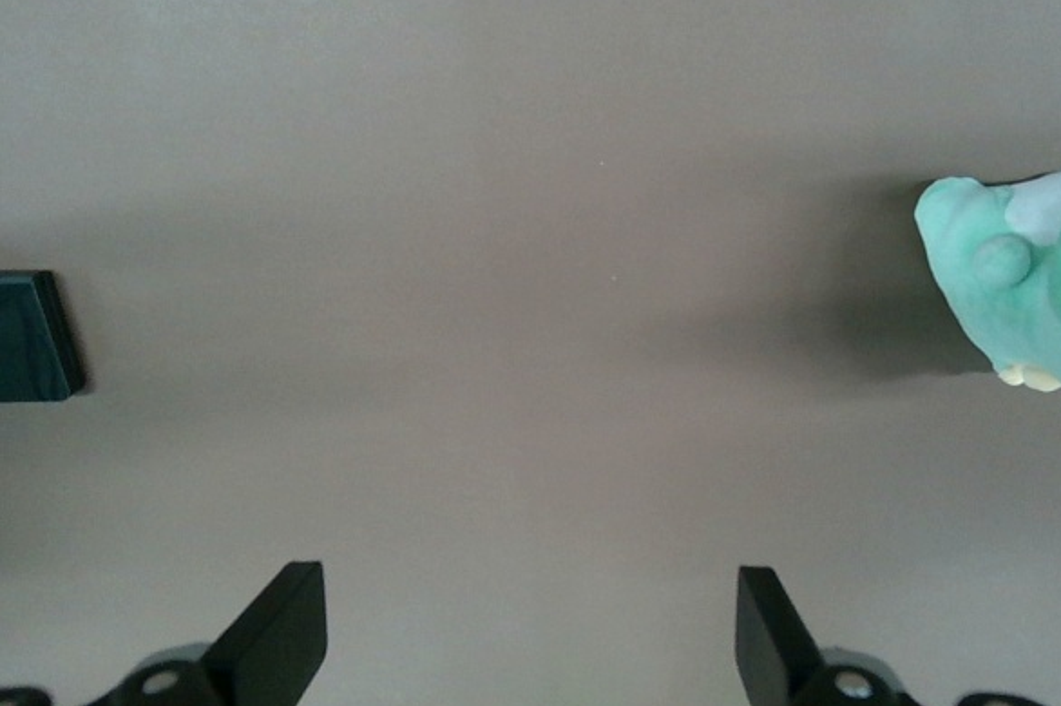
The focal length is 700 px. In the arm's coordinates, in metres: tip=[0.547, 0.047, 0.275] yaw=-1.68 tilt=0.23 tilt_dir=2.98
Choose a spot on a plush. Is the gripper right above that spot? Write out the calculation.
Plush: at (1043, 263)
Where the gripper would land: (566, 268)
Error right in the image: about 0.222 m
Error up in the image: about 0.030 m
Image right, in the arm's axes = (cos(yaw), sin(yaw)) = (cos(-1.68), sin(-1.68)) = (-0.109, -0.994)
Image up, in the arm's axes = (-sin(yaw), cos(yaw)) = (0.994, -0.109)
Move = error right * image right + error up * image up = 0.222 * (-0.109, -0.994) + 0.030 * (0.994, -0.109) = (0.006, -0.224) m
Goal = tip + move = (0.547, 0.047) + (0.006, -0.224) = (0.553, -0.177) m
Distance to move = sqrt(0.006^2 + (-0.224)^2) = 0.224 m
Lined up (within 0.02 m)? 0.224 >= 0.02, so no
